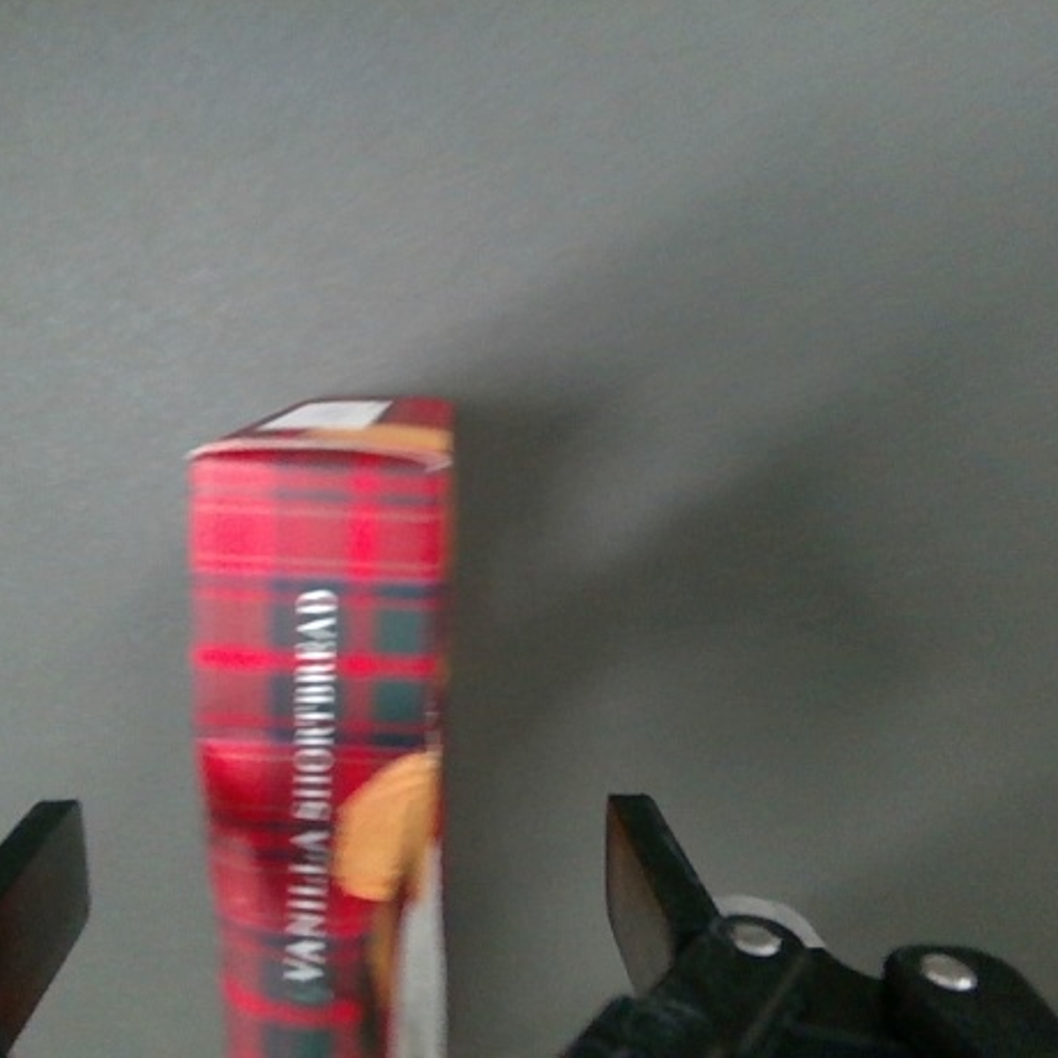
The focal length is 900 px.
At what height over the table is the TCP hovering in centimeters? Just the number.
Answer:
8.8
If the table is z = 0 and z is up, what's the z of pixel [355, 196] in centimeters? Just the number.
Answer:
0.0
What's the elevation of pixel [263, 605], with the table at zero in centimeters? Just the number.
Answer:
10.6
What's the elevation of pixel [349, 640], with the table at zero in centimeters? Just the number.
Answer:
10.6
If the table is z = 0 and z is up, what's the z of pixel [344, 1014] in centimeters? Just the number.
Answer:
10.6
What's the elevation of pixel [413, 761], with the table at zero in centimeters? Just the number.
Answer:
10.4
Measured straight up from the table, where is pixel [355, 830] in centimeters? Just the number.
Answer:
10.6
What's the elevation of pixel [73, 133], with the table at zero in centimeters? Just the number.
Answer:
0.0
